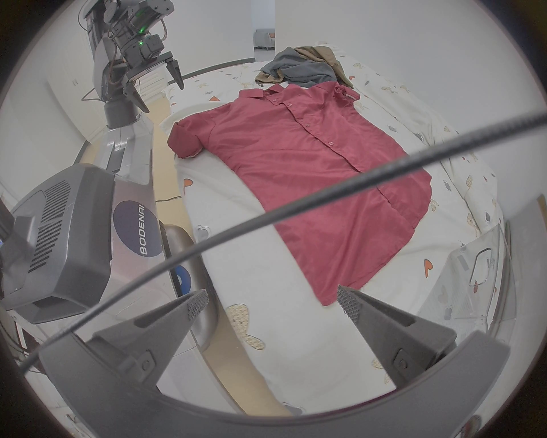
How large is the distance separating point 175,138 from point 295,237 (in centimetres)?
34.6

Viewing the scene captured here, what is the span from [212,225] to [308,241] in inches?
6.52

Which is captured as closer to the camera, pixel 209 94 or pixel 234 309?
pixel 234 309

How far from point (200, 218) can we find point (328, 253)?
232mm

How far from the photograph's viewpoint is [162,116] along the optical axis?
114.4 cm

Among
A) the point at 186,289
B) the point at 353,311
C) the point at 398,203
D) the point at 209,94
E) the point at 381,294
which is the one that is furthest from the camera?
the point at 209,94

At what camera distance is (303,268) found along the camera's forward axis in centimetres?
21.2

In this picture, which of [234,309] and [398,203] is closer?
[234,309]

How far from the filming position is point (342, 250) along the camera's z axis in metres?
0.216

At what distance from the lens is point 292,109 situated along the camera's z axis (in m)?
0.362

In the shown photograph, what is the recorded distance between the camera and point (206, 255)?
233 mm

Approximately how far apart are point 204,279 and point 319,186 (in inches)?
13.82

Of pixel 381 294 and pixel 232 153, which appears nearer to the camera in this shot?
pixel 381 294

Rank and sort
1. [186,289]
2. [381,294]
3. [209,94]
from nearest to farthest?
1. [381,294]
2. [186,289]
3. [209,94]

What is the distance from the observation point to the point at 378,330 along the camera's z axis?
0.049m

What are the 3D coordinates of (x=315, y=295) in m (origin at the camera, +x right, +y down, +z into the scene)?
(0.063, 0.112, 0.200)

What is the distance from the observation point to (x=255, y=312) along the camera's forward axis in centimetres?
19.3

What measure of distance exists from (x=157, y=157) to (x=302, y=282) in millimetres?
1237

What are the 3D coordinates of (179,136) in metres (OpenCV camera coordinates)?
(-0.215, -0.192, 0.277)

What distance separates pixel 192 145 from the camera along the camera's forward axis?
0.285m

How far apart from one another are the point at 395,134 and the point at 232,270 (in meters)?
0.649

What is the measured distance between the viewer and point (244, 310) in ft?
0.640

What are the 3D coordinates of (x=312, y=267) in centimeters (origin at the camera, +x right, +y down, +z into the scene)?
(5.8, 7.0, 20.7)
